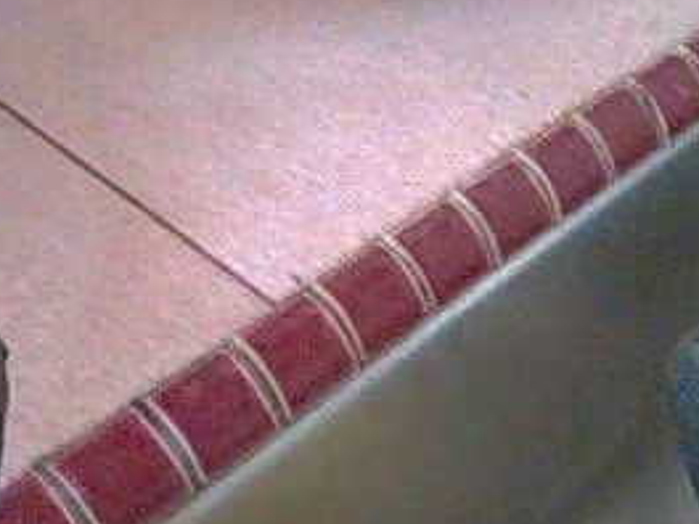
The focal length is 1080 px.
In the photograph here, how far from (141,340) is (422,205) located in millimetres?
65

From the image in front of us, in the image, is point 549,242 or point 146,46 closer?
point 549,242

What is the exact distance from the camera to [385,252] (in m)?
0.21

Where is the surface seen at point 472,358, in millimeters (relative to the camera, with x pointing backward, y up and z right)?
(-219, -20, 25)

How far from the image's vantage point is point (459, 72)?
0.25 m

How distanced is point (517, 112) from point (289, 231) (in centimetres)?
6.2

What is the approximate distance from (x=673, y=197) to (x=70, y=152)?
0.14 metres

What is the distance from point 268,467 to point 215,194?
0.07m

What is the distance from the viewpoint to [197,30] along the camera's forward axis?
277mm

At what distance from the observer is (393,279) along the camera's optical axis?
0.677 feet

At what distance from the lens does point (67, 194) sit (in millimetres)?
231

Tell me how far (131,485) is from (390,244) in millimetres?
71

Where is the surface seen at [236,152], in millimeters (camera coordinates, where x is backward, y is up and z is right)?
(-237, 25, -26)

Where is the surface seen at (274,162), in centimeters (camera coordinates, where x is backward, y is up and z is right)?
(-23.4, 2.2, -1.7)

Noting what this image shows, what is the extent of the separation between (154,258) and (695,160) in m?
0.13

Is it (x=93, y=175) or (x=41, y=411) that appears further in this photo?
(x=93, y=175)

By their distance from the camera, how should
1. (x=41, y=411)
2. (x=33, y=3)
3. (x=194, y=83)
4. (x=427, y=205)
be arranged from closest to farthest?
(x=41, y=411) < (x=427, y=205) < (x=194, y=83) < (x=33, y=3)

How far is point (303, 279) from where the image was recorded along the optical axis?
20.7cm

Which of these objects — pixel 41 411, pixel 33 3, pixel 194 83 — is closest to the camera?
pixel 41 411

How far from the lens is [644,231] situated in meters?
0.25

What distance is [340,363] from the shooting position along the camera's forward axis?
195 millimetres

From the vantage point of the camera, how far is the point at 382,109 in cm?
24.5

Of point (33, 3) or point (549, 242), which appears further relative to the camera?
point (33, 3)
